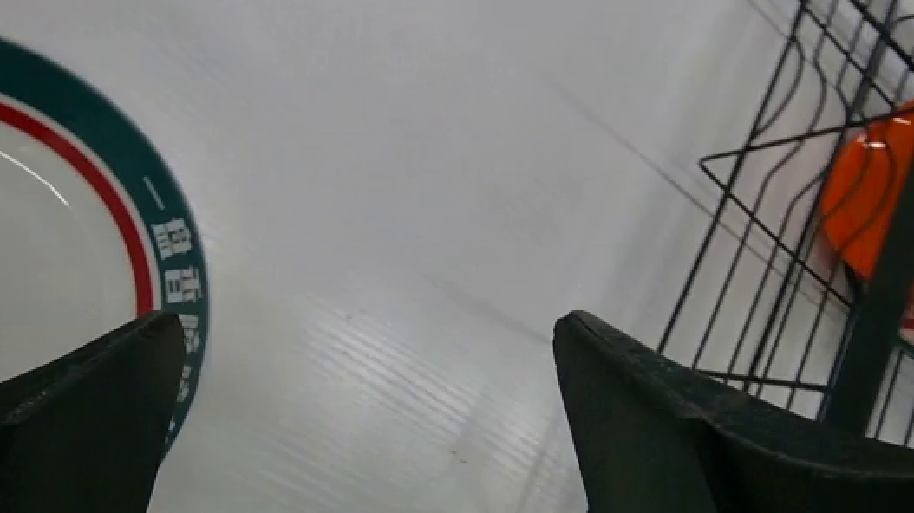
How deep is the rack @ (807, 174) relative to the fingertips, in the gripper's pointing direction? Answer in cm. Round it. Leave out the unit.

22

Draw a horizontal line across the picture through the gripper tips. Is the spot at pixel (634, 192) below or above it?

above

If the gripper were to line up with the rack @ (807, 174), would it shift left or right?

right

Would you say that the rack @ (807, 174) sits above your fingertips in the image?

yes

